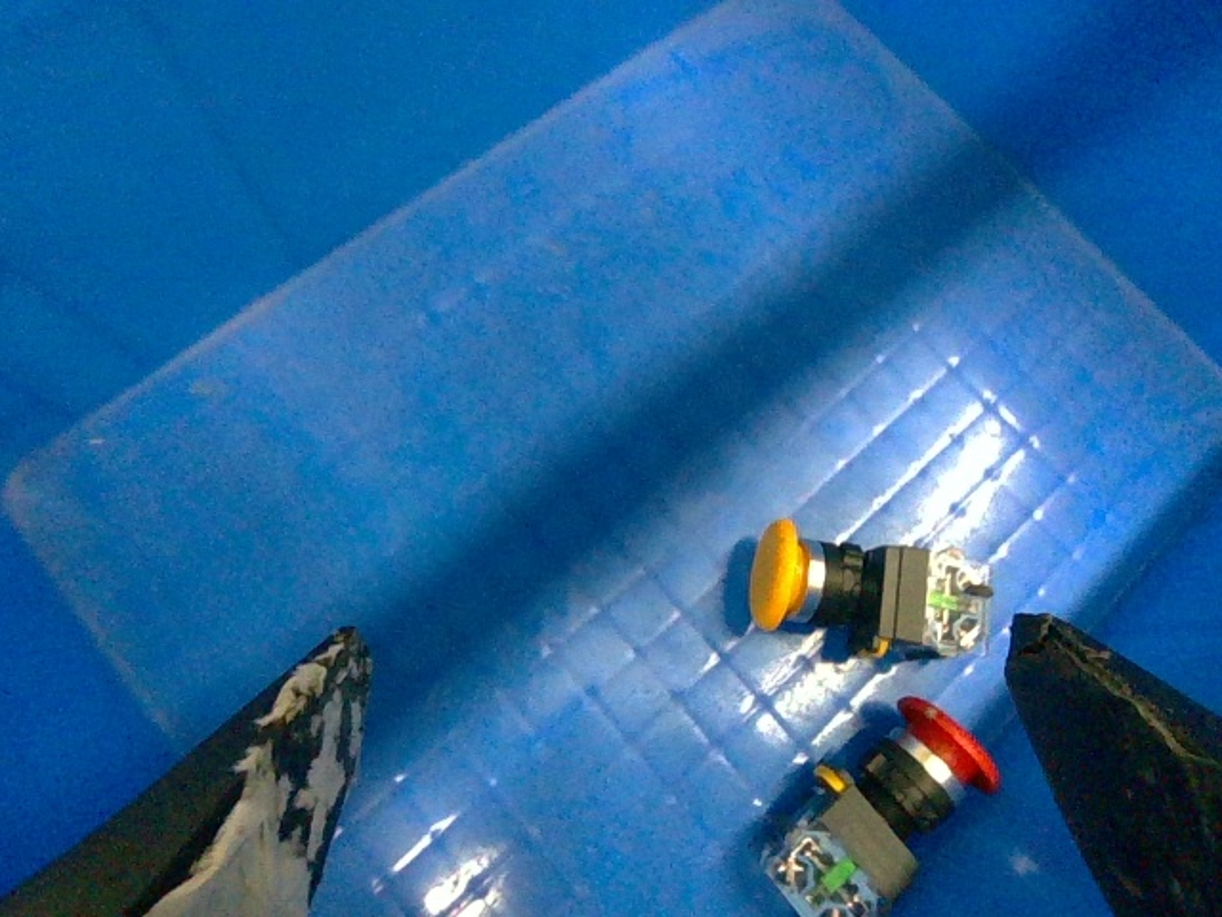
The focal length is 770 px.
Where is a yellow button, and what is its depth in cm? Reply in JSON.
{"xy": [793, 577], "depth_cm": 24.8}
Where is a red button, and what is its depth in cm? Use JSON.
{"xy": [936, 747], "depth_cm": 23.9}
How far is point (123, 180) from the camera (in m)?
0.206
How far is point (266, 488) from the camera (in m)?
0.269
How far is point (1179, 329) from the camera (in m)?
0.328
